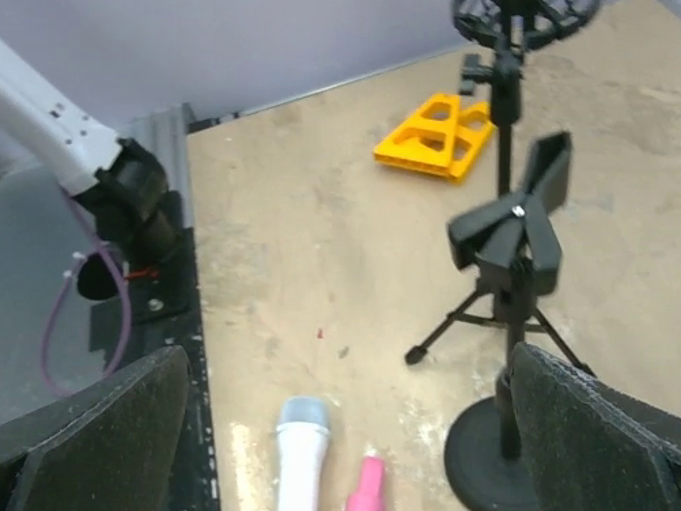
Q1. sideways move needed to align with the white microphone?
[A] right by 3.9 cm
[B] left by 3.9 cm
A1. B

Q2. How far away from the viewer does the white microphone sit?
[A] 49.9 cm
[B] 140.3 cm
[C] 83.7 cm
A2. A

